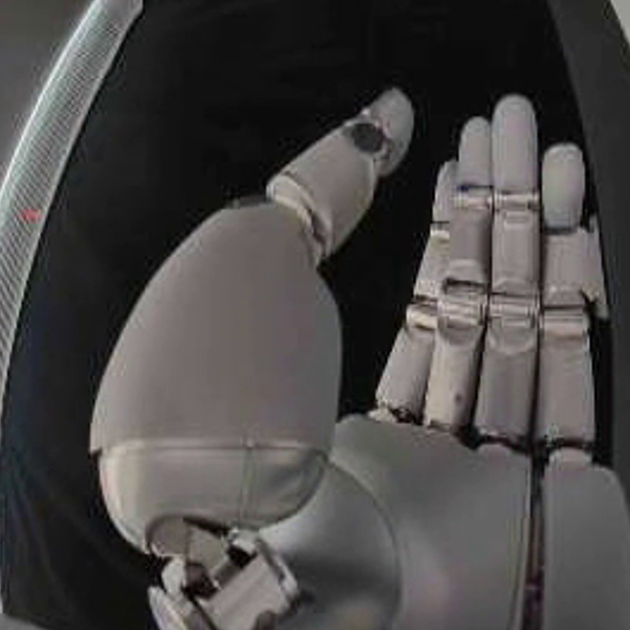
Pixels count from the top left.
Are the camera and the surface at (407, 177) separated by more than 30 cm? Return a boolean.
true

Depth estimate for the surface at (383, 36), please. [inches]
approximately 26.6 in

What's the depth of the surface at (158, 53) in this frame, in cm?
approximately 102.8 cm

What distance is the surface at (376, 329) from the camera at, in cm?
approximately 60.2 cm

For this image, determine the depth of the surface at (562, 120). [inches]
approximately 18.7 in

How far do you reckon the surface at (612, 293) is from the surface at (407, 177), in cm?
approximately 43.2 cm

